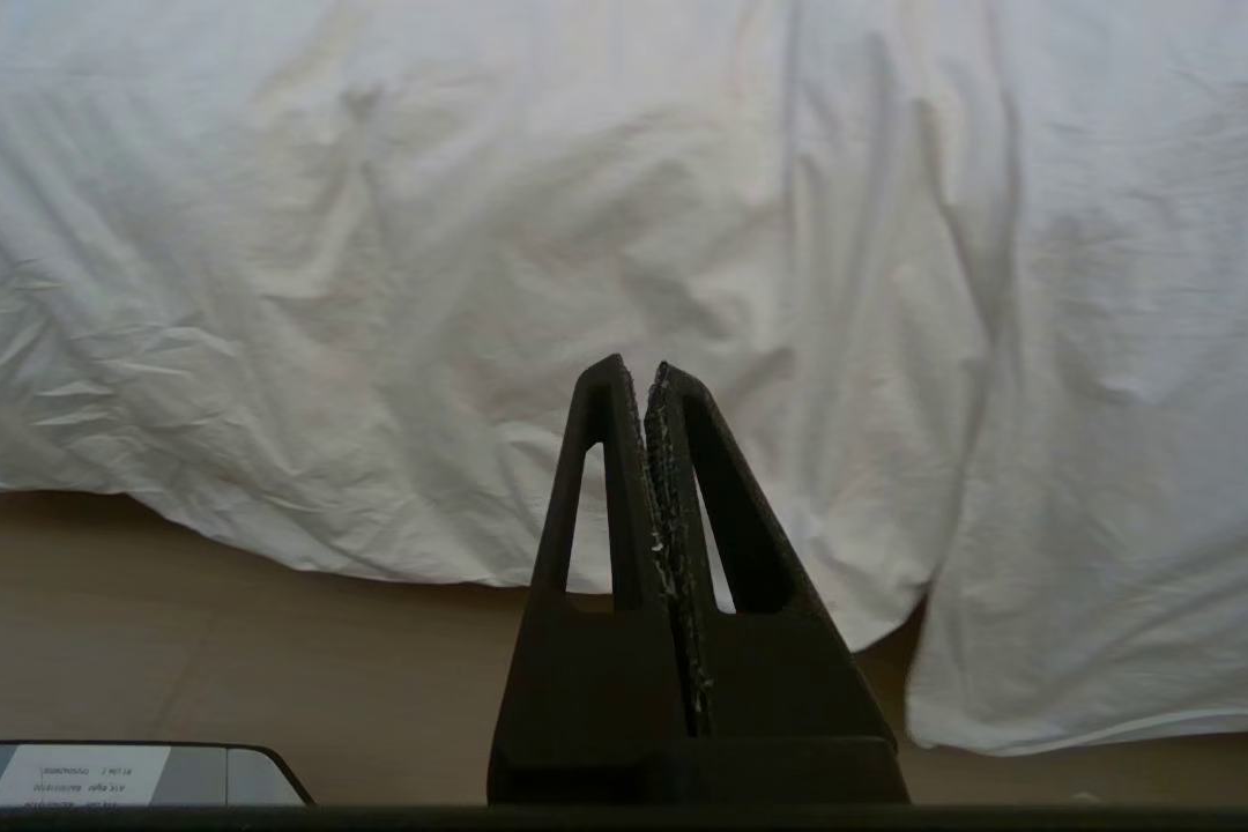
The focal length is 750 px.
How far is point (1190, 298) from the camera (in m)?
0.38
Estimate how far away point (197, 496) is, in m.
0.62
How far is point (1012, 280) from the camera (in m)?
0.40
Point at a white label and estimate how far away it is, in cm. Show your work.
Position in the image: (57, 775)
Opposite edges: (2, 775), (160, 775)
Size in the image = 160 - 2 = 158 px
Real size ≈ 9.5 cm
Distance = focal length · real size / size in the image = 750 · 9.5 / 158 = 45.1 cm
